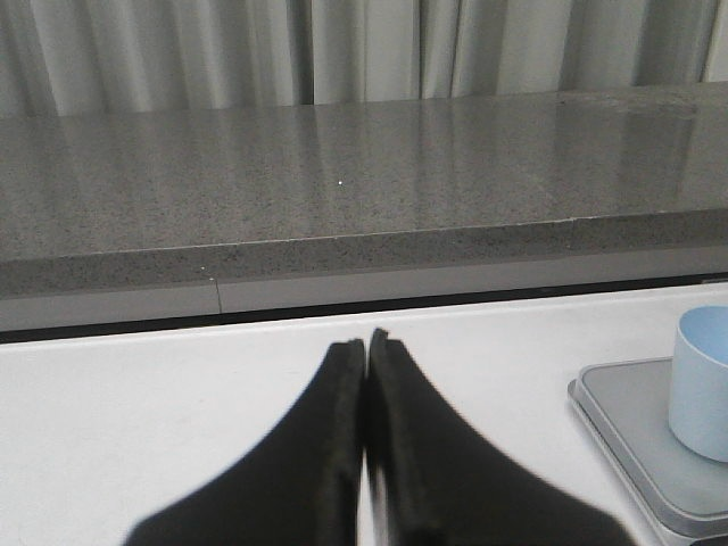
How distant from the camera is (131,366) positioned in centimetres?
52.8

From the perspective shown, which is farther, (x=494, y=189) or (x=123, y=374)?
(x=494, y=189)

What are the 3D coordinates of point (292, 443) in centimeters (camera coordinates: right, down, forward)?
(-1.0, 2.7, 7.7)

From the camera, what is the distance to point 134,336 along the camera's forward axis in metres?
0.570

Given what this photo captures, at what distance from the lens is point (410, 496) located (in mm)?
65

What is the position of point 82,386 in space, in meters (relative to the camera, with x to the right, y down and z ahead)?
(-0.254, 0.124, 0.505)

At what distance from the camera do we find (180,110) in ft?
3.596

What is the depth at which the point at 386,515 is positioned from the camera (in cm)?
7.9

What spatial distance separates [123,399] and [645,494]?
16.18 inches

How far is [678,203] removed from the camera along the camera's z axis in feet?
1.979

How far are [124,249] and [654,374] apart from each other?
0.481 metres

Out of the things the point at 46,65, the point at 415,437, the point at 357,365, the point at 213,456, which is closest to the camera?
the point at 415,437

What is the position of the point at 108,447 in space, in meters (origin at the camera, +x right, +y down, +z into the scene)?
(-0.201, 0.157, 0.441)

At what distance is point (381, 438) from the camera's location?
92mm

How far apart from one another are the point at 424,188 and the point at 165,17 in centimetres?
70.1

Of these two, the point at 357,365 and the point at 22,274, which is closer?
the point at 357,365

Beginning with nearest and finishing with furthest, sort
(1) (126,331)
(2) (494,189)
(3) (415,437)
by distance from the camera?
(3) (415,437) → (1) (126,331) → (2) (494,189)

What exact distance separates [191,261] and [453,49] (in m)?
0.773

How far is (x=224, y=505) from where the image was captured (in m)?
0.062

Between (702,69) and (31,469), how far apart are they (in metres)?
1.322

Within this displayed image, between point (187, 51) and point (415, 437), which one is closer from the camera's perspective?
point (415, 437)

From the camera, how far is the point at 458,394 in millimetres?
483

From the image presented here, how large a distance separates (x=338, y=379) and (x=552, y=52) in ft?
3.855
